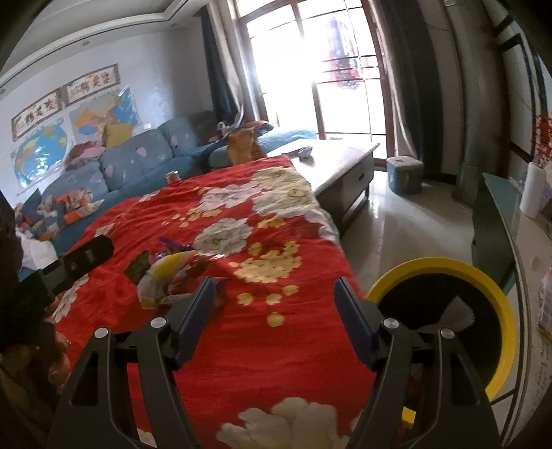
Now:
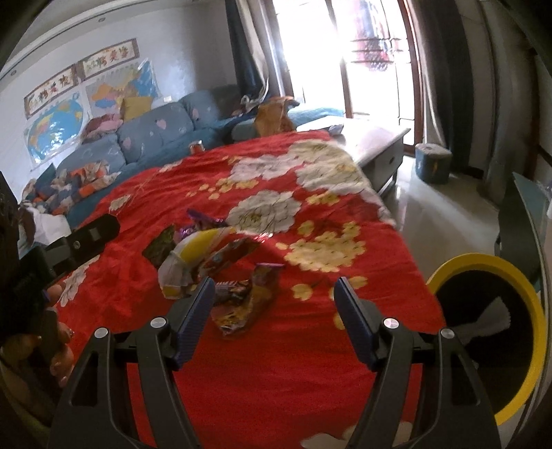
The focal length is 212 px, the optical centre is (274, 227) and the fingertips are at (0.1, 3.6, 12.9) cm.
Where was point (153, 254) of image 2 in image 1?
[132, 273]
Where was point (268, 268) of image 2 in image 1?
[217, 281]
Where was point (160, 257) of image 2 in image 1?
[138, 275]
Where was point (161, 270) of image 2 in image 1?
[139, 286]
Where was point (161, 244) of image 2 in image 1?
[139, 266]
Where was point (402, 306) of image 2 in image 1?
[328, 308]
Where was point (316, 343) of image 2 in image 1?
[253, 338]
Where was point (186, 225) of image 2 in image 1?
[160, 250]
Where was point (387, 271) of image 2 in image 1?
[319, 280]
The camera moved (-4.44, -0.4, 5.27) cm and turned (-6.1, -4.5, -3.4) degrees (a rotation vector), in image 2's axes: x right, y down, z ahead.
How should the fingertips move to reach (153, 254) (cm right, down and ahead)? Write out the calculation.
Same point in image 1: (132, 273)
Lens distortion: too large to triangulate
Depth by eye ≈ 21.6 cm
Right of the camera ≈ -14.1 cm
Down from the camera ≈ 3.1 cm
From the fingertips = (right, down, depth) − fingertips = (-14.1, 3.1, 21.6) − (0.1, 3.6, 12.9) = (-14.2, -0.5, 8.7) cm
Between the fingers? no
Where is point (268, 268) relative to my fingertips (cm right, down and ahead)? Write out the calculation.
Same point in image 1: (217, 281)
Lens distortion: too large to triangulate
Depth by eye ≈ 18.8 cm
Right of the camera = (x − centre x) × depth / focal length = (268 − 274) × 18.8 / 212 = -0.5 cm
Down from the camera = (y − centre y) × depth / focal length = (268 − 227) × 18.8 / 212 = 3.6 cm
From the fingertips = (right, down, depth) − fingertips = (-0.5, 3.6, 18.8) − (0.1, 3.6, 12.9) = (-0.6, 0.0, 5.9) cm
Between the fingers? no
